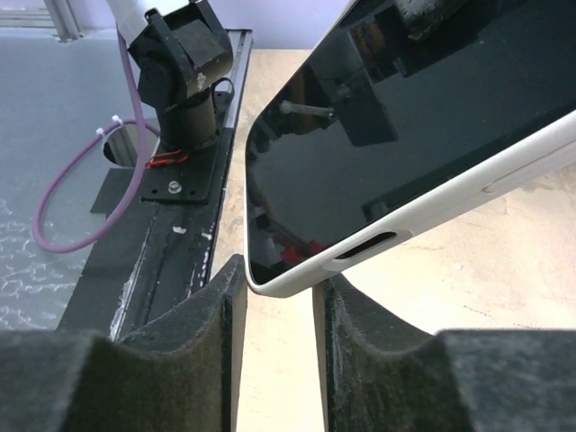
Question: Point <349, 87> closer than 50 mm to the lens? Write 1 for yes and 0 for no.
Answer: 0

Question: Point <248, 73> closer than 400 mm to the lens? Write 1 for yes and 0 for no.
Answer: 0

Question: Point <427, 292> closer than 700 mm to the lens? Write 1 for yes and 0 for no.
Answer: 1

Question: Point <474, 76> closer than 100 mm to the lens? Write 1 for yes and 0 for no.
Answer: 1

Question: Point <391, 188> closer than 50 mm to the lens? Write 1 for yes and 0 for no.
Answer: 0

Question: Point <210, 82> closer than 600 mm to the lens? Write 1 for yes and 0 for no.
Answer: 1

